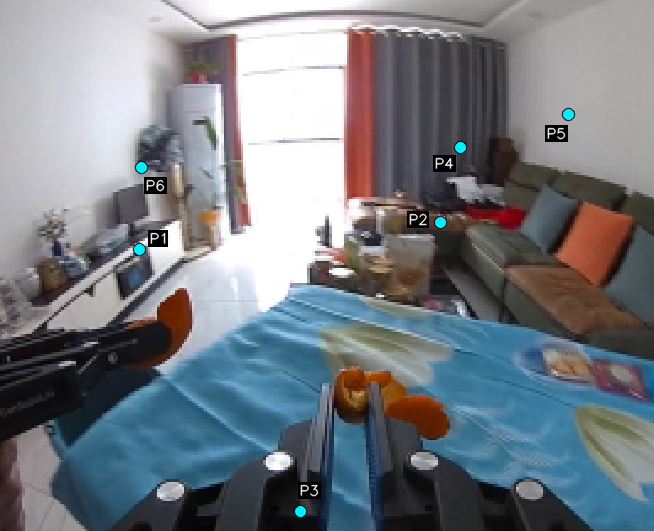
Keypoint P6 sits 10 feet from the camera.
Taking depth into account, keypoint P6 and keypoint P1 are 4 feet apart.
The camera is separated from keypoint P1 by 8 feet.
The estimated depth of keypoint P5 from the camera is 7 feet.
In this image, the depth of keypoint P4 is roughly 12 feet.
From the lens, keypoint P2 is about 8 feet away.
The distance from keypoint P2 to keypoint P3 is 8 feet.
